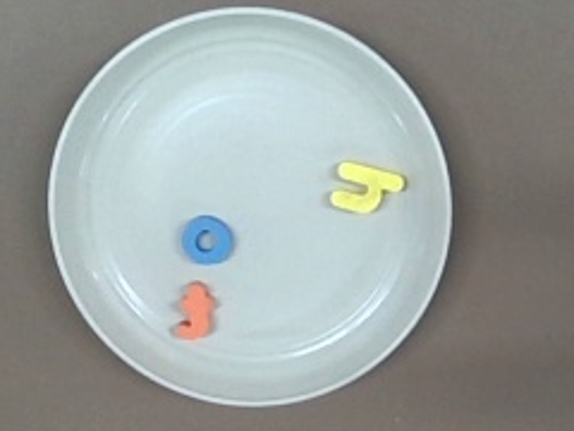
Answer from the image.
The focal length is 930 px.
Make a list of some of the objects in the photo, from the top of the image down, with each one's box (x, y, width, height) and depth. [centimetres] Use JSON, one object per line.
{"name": "white plate", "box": [48, 7, 404, 398], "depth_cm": 47.4}
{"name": "blue letter o", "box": [182, 216, 52, 50], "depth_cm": 47.6}
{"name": "orange letter", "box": [175, 283, 43, 57], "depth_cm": 48.3}

